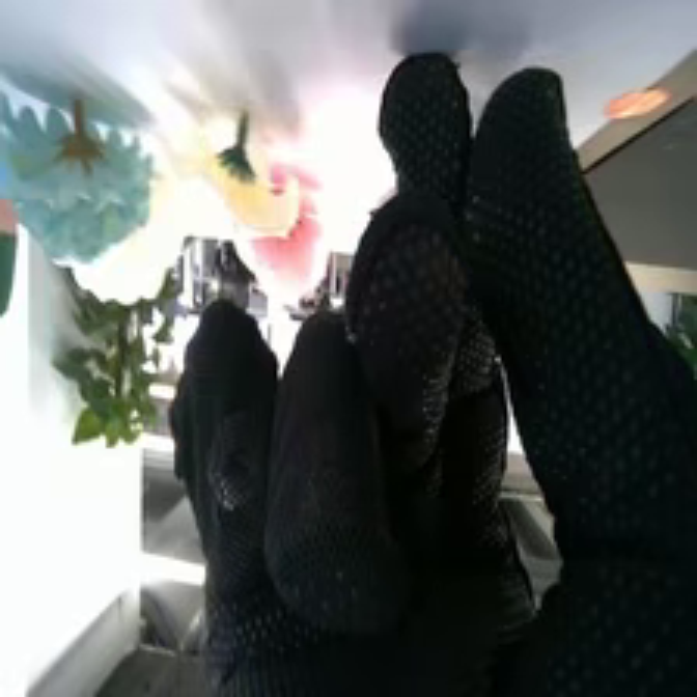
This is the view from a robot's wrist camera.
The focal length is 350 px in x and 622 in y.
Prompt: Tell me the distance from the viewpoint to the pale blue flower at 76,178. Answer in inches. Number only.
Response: 4.9

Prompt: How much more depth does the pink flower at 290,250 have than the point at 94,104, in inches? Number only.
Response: 1.8

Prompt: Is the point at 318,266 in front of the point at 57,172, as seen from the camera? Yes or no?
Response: No

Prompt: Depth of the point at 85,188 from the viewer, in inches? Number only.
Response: 4.9

